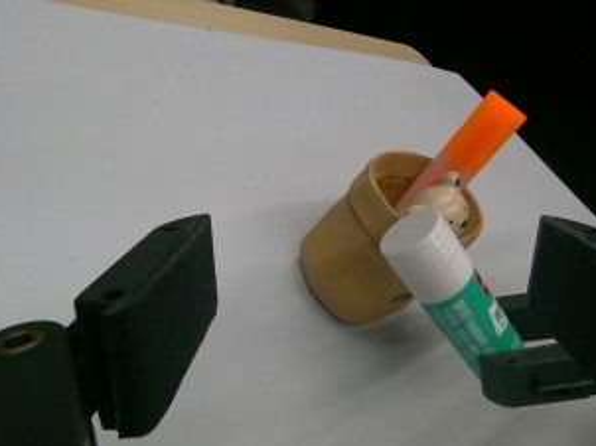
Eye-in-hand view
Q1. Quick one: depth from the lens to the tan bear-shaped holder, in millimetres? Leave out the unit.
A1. 226

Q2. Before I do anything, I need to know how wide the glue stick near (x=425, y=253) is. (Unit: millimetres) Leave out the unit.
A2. 23

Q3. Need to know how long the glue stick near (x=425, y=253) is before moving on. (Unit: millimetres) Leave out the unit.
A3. 63

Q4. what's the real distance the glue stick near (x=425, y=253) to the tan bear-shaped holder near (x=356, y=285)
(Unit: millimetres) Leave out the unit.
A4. 80

